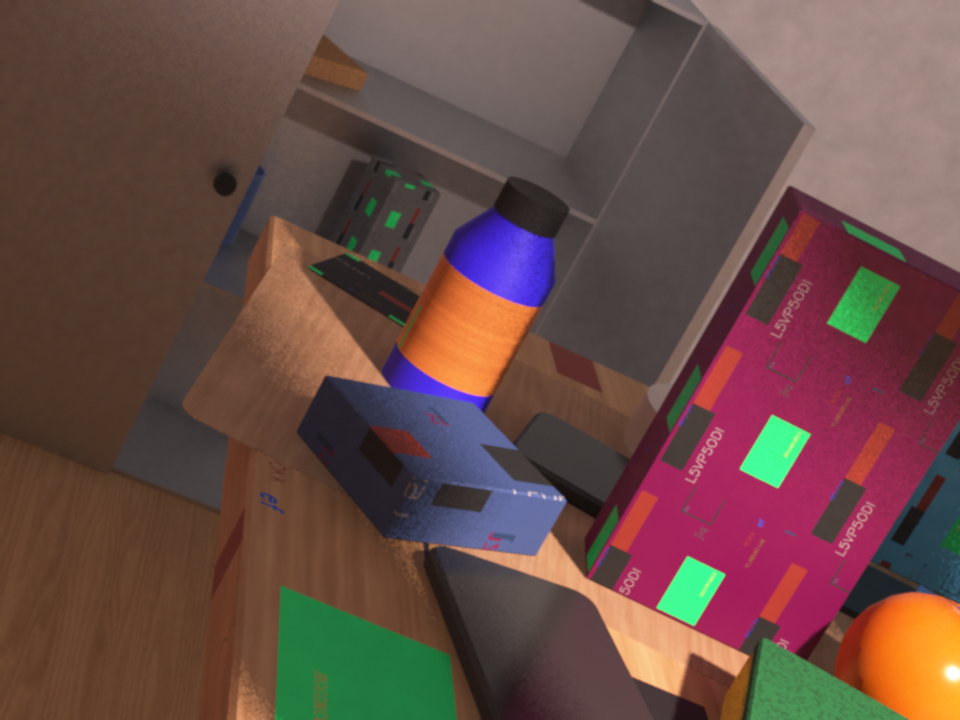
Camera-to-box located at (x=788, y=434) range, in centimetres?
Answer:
78.1 cm
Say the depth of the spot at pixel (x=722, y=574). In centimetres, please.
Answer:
80.0 cm
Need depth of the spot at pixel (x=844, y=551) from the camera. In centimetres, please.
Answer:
79.6 cm
